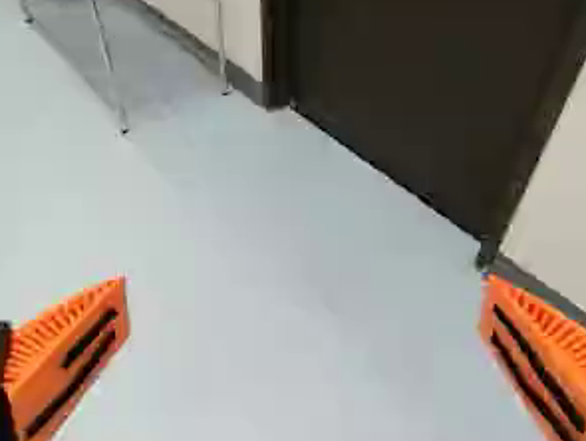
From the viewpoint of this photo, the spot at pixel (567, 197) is 917 millimeters away.
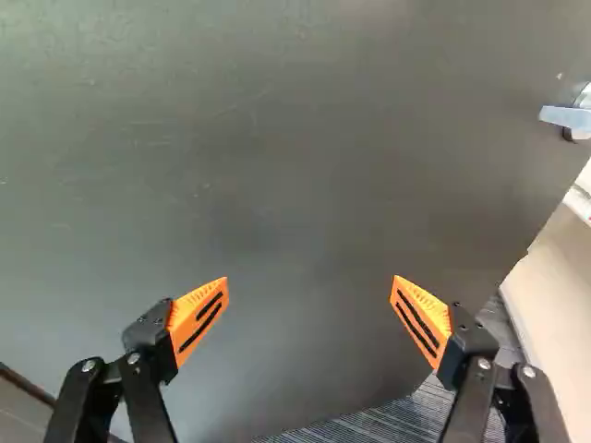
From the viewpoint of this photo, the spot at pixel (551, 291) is 973 millimeters away.
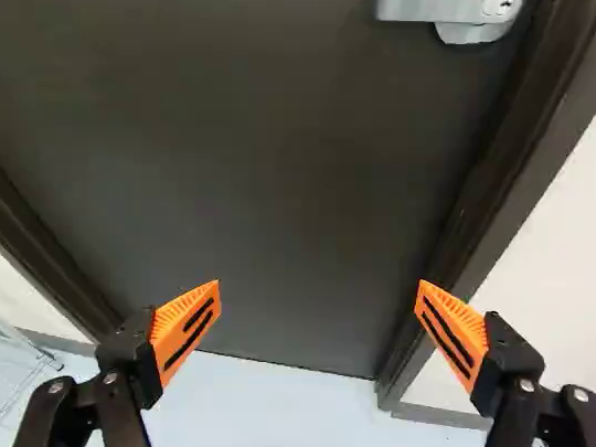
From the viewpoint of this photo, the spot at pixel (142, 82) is 383 millimeters away.
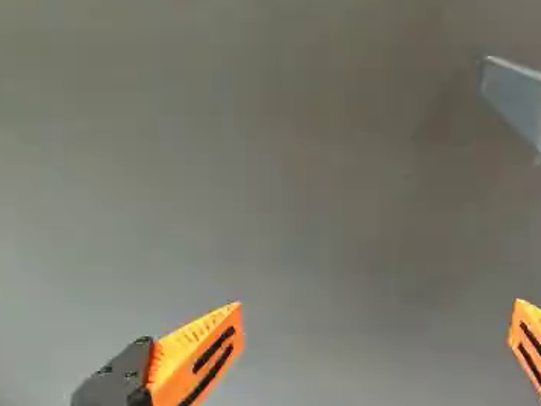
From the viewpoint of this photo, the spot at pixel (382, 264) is 215 millimeters away.
